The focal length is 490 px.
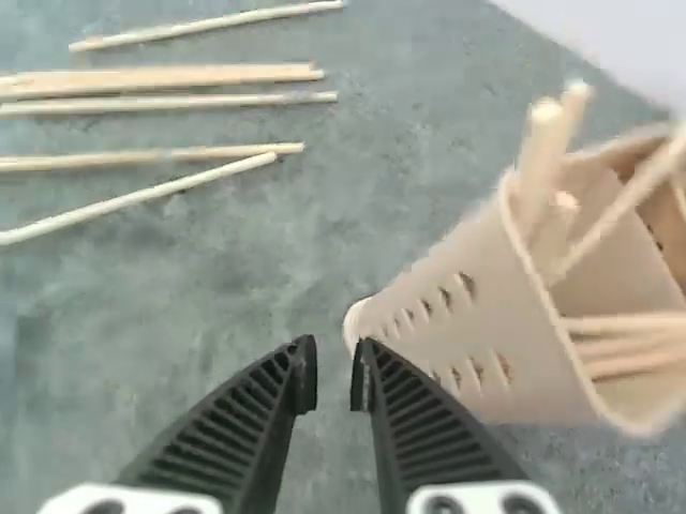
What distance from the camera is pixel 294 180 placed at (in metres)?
0.28

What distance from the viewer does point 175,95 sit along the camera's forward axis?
288mm

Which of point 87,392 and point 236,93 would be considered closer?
point 87,392

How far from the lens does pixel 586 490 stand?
0.27m

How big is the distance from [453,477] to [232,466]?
0.123 ft

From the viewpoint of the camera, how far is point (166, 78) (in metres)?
0.29

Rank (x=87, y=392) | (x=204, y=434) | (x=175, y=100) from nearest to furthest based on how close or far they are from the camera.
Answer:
(x=204, y=434)
(x=87, y=392)
(x=175, y=100)

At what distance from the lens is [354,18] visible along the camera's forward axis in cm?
34.2

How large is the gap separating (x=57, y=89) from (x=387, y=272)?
0.21 m

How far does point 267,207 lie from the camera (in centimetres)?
27.0

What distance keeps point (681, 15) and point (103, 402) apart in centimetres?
46.3

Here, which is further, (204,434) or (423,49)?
(423,49)

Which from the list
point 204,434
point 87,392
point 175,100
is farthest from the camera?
point 175,100

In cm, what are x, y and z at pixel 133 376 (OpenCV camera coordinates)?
(-9.5, 5.7, 22.8)

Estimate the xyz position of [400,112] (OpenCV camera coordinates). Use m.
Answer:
(0.042, -0.095, 0.324)

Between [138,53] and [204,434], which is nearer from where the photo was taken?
[204,434]

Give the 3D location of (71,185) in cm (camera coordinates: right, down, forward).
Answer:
(-13.7, -3.5, 25.1)

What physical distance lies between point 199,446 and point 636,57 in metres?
0.46

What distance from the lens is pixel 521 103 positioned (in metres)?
0.36

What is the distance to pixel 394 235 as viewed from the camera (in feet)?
0.95

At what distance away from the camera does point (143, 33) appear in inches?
11.87

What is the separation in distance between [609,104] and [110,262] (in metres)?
0.38

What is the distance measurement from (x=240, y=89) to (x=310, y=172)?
6.9 cm
